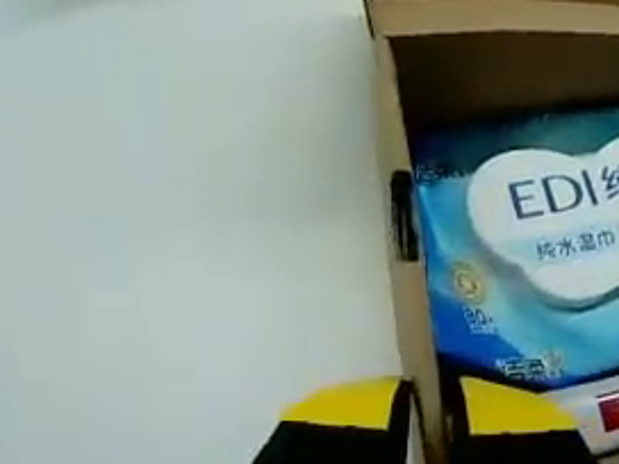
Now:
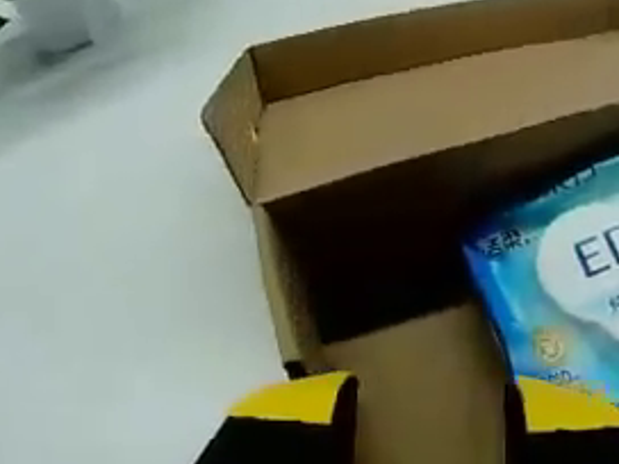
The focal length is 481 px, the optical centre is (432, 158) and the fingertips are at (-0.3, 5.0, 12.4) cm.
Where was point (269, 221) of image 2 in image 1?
[390, 52]
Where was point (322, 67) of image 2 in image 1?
out of view
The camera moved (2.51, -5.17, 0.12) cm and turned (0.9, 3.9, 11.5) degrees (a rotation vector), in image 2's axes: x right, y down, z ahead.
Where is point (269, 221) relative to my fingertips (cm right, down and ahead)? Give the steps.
Same point in image 1: (390, 52)
Lens distortion: small
With the camera's turn undone = (390, 52) rotated by (-0.9, -3.9, -11.5) degrees = (337, 73)
Parallax in y = 73 − 221 = -148 px
Pixels from centre = 73 − 158 = -85 px
Depth = (focal length × move down − pixels from centre × move ahead) / parallax = (481 × (-5.17) − (-85) × 0.12) / (-148) = (-2486.77 − (-10.2)) / (-148) = -2476.57 / (-148) = 16.7 cm
Right of the camera ≈ -6.0 cm
Down from the camera ≈ 2.3 cm
From the fingertips = (right, down, depth) − fingertips = (-6.0, 2.3, 16.7) − (-0.3, 5.0, 12.4) = (-5.7, -2.7, 4.3) cm
Between the fingers? no
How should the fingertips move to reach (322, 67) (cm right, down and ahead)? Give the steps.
Same point in image 1: out of view, so can't triangulate
Depth by eye ≈ 30.4 cm
Right of the camera ≈ -7.2 cm
Down from the camera ≈ -5.9 cm
From the fingertips = (right, down, depth) − fingertips = (-7.2, -5.9, 30.4) − (-0.3, 5.0, 12.4) = (-6.9, -10.9, 18.0) cm
Between the fingers? no
